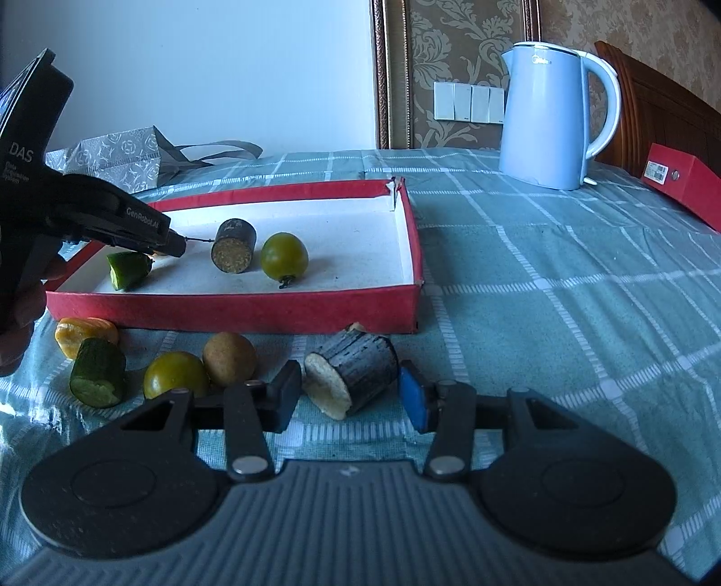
Does the red-rimmed white tray near [356, 228] appear to the left or to the right of the pale blue kettle in the frame?
left
To get to the pale blue kettle, does the green tomato near [284, 257] need to travel up or down in the frame?
up
Which 3D move takes the green tomato near [284, 257] to the red-rimmed white tray near [356, 228], stated as camera left/right, up/down and forward/back distances?
right: 52 millimeters, up: 34 millimeters and forward: 77 millimeters
Is the green tomato near [284, 257] less than 20 millimeters wide from edge to edge?
no
